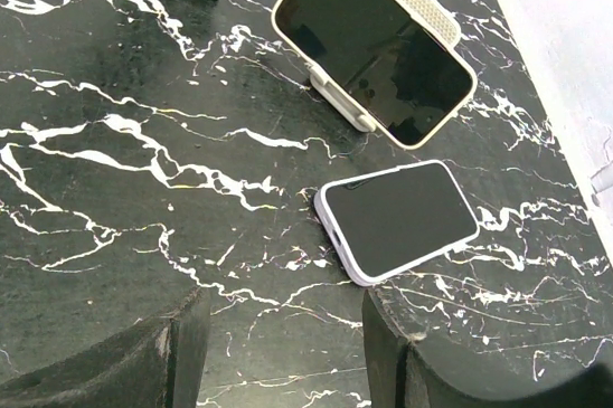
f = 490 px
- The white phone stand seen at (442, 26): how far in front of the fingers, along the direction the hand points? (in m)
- Roughly 0.252 m.
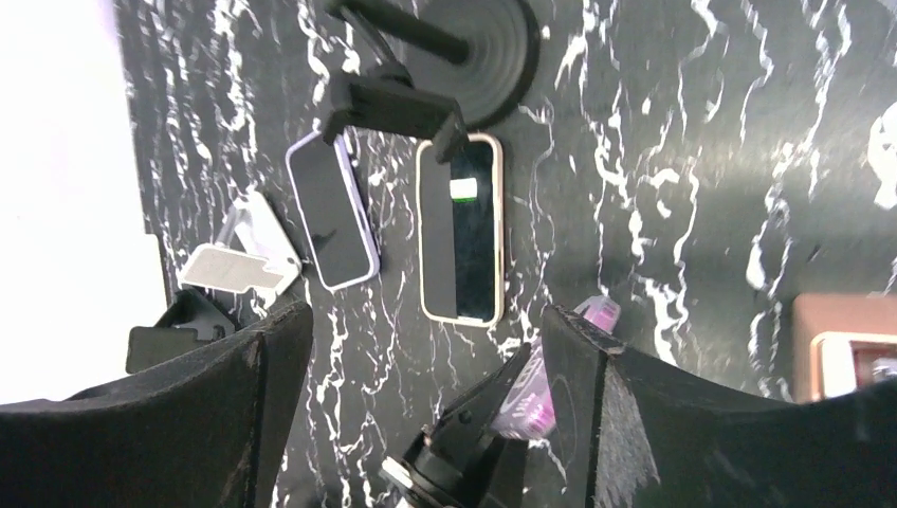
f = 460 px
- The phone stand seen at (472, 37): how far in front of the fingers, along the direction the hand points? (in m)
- Roughly 0.261 m.
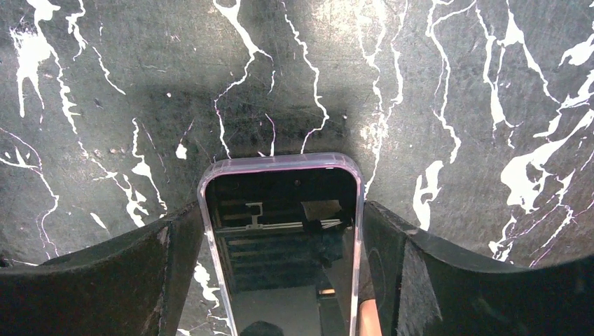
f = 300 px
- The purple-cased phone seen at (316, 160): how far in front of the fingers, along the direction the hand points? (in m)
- Roughly 0.009 m.
